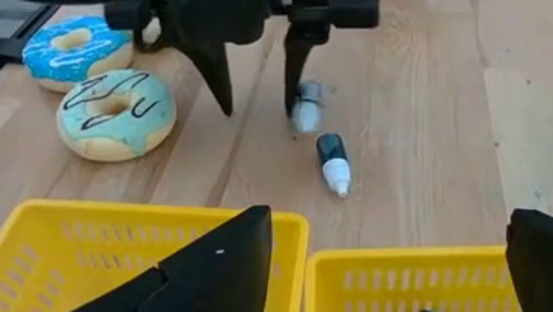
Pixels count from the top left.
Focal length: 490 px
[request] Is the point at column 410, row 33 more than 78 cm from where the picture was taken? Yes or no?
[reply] no
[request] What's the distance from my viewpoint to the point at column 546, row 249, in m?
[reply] 0.083 m
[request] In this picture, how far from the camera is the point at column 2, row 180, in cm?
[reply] 36.4 cm
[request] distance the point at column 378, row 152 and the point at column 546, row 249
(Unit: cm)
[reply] 26.6 cm
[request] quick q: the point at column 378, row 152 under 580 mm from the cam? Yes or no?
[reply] yes
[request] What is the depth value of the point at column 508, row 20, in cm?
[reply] 44.5 cm
